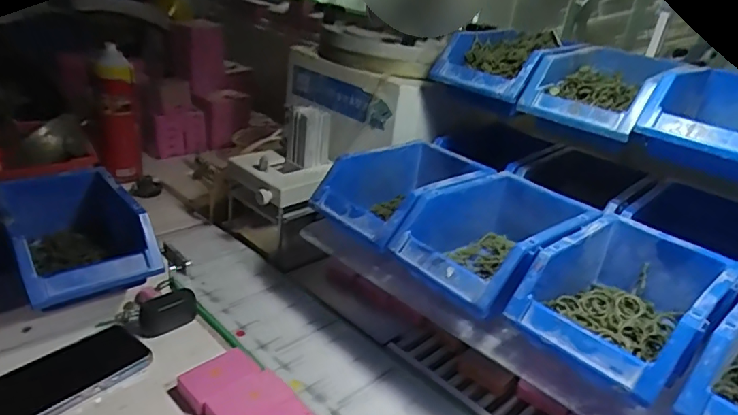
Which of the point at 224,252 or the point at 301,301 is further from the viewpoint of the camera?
the point at 224,252

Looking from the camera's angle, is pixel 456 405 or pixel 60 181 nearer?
pixel 456 405

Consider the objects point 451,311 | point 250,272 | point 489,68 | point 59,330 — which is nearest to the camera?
point 451,311

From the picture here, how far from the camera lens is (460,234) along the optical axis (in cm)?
56.5

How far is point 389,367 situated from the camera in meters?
0.547

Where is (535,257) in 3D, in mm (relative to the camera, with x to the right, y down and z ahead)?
(140, 42, 437)

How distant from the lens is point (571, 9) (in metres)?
1.002

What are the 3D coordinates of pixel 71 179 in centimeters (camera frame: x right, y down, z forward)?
(-36.7, -3.4, 64.0)

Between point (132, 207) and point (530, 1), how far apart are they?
0.860 meters

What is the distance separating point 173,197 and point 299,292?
0.420 metres

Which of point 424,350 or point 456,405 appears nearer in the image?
point 456,405

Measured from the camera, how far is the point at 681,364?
370mm

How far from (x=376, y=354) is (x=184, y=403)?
0.197 meters

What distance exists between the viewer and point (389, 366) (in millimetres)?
548

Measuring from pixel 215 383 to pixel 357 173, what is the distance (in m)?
0.270

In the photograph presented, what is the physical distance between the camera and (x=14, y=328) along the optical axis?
520 mm

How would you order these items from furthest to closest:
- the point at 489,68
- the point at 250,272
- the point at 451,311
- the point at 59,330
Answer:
the point at 250,272, the point at 489,68, the point at 59,330, the point at 451,311

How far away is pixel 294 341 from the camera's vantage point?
56.4 centimetres

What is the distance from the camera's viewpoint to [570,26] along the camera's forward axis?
1013 mm

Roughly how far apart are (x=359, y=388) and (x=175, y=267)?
27.7cm

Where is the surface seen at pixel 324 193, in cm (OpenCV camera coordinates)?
(-4.9, -1.5, 57.5)

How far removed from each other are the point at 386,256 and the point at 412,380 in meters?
0.133

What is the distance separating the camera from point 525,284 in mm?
428
